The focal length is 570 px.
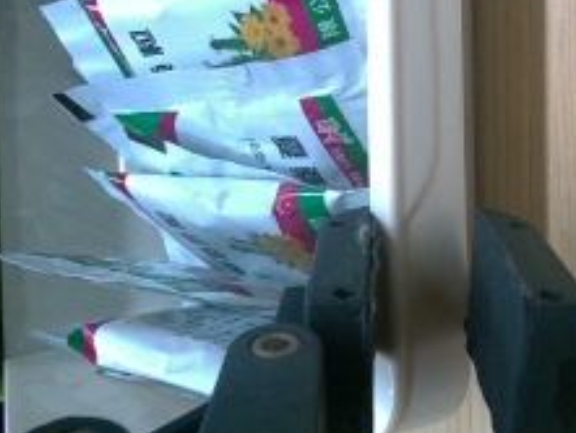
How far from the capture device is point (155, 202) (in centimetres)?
12.3

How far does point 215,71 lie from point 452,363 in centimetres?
7.0

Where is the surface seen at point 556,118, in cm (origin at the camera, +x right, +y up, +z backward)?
(6.4, 2.4, -12.8)

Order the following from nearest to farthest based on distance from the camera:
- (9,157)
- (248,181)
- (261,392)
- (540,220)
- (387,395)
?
(261,392) → (387,395) → (248,181) → (540,220) → (9,157)

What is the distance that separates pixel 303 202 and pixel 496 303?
0.036m

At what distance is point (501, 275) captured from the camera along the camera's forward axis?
0.260 feet

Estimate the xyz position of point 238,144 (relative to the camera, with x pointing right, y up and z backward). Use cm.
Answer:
(-0.9, 1.4, -11.4)

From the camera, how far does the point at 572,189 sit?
4.91 inches

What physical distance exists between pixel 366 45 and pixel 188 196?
0.045 metres

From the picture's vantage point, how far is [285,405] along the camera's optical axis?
0.198 ft

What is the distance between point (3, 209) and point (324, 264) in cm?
15.6

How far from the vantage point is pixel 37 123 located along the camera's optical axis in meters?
0.212

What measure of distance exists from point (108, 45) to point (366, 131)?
0.066 metres

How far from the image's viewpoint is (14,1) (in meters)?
0.206

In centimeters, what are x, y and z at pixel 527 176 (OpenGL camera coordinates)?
(6.1, 1.0, -13.7)

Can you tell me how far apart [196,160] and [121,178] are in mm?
19

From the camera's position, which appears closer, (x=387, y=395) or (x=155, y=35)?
(x=387, y=395)

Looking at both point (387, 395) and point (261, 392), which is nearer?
point (261, 392)

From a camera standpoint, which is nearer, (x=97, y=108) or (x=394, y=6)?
(x=394, y=6)

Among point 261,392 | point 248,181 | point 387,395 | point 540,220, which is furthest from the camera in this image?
point 540,220

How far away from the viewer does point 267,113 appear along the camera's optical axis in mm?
102

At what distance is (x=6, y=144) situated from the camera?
0.205 m

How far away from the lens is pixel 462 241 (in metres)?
0.091
